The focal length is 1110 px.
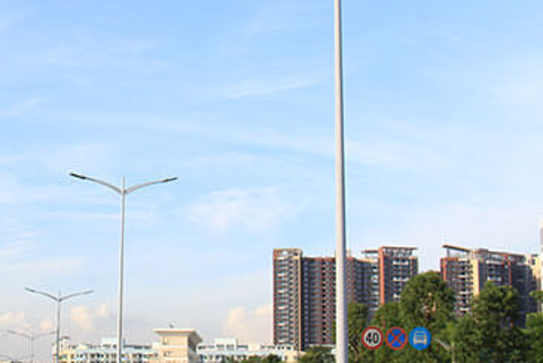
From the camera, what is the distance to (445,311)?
188ft

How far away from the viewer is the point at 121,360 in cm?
4495

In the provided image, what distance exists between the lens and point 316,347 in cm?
7123

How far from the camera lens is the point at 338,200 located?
734 inches

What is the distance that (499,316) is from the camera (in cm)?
5107

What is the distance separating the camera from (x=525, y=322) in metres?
57.2
